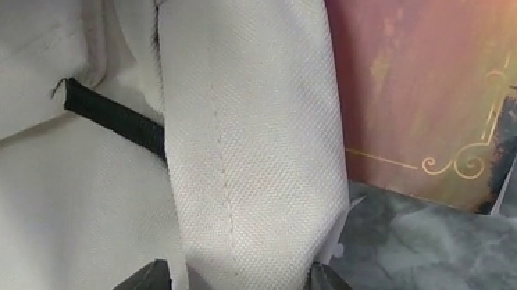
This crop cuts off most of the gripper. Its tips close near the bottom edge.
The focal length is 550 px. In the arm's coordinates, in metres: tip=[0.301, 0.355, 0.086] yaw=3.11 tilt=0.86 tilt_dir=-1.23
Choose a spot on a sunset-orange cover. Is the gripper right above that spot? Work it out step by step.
Sunset-orange cover: at (441, 32)
Spot straight below the gripper: (237, 277)
Offset right in the picture ≈ 0.048 m
Offset up in the picture ≈ 0.070 m
Picture right, in the arm's axes = (cos(yaw), sin(yaw)) = (cos(3.11), sin(3.11)) = (-1.000, 0.032)
Picture up, in the arm's axes = (-sin(yaw), cos(yaw)) = (-0.032, -1.000)
Move = offset right × picture right + offset up × picture up = 0.048 × (-1.000, 0.032) + 0.070 × (-0.032, -1.000) = (-0.050, -0.068) m
Target = tip + move = (0.301, 0.355) + (-0.050, -0.068) = (0.251, 0.287) m
Length of the move = √((-0.050)² + (-0.068)²) = 0.084 m
Lined up (within 0.02 m)? 0.084 ≥ 0.02, so no
